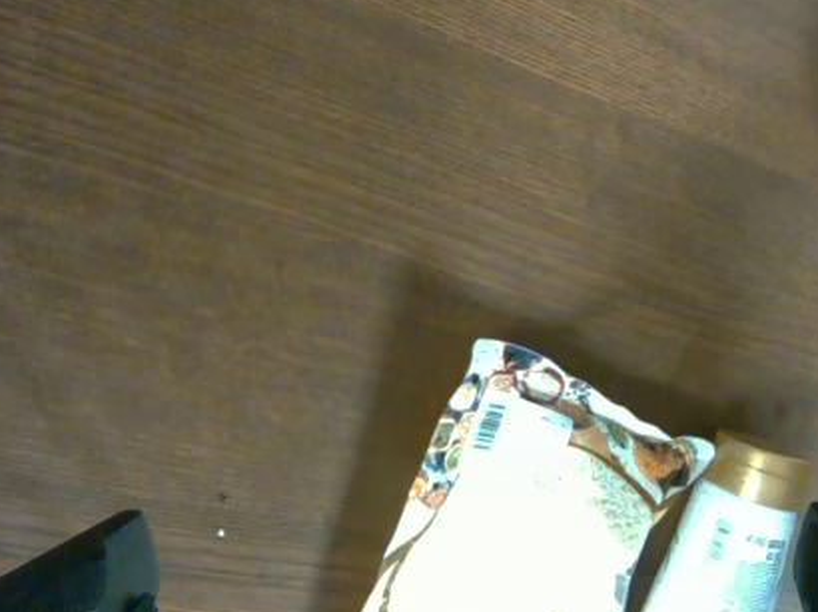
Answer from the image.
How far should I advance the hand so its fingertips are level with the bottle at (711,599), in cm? 15.9 cm
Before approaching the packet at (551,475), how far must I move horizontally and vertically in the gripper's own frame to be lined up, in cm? 3.4 cm to the right, then 13.1 cm down
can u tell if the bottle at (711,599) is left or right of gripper right
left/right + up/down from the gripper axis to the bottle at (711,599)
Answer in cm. 11.7 cm to the right, then 20.1 cm down
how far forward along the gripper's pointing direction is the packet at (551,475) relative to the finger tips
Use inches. 6.7 in
